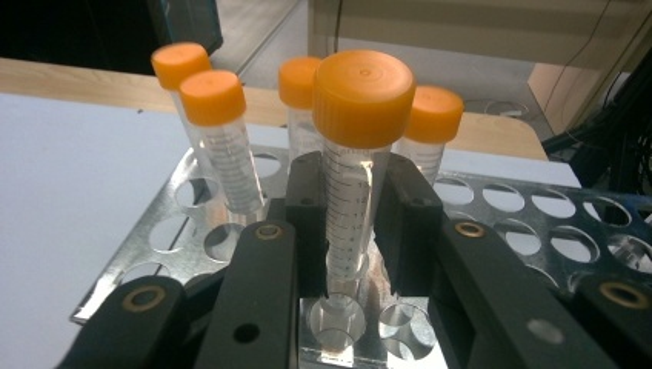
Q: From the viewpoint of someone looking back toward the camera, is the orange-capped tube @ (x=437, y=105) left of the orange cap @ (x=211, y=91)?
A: yes
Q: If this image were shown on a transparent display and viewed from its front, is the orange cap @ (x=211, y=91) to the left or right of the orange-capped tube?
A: left
